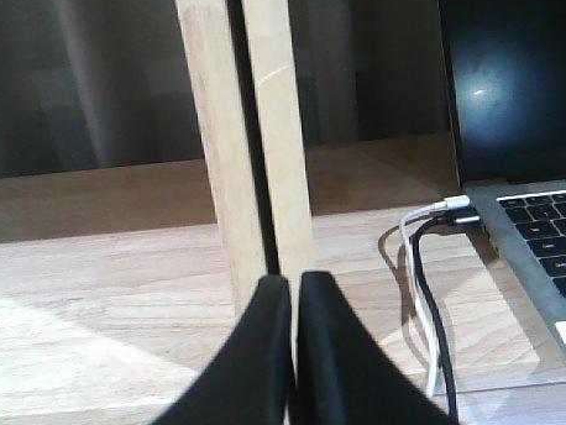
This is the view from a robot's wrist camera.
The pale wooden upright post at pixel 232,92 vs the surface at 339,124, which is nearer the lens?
the pale wooden upright post at pixel 232,92
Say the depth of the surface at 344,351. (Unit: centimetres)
approx. 9 centimetres
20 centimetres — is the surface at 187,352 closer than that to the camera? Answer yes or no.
no
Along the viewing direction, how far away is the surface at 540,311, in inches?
approx. 13 inches
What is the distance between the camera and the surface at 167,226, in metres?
approx. 0.50 metres
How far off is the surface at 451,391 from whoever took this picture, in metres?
approx. 0.32 metres
